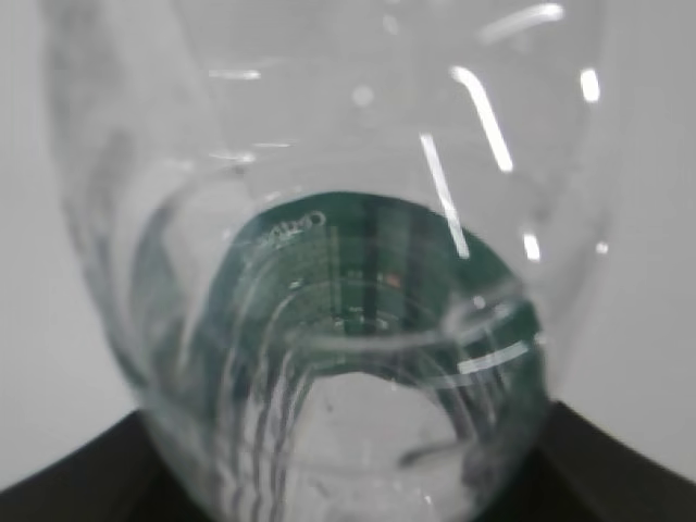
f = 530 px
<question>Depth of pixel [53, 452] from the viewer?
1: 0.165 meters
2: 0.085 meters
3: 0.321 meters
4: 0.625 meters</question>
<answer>3: 0.321 meters</answer>
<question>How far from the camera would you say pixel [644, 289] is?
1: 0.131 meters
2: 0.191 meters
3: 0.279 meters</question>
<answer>3: 0.279 meters</answer>
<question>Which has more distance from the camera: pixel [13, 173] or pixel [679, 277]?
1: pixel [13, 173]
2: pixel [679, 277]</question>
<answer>1: pixel [13, 173]</answer>
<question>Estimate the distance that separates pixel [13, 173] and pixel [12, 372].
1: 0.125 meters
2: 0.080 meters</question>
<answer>1: 0.125 meters</answer>
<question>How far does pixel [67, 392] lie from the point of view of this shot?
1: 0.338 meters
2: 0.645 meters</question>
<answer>1: 0.338 meters</answer>
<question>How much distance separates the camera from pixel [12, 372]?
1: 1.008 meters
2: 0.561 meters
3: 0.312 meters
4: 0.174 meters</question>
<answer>3: 0.312 meters</answer>
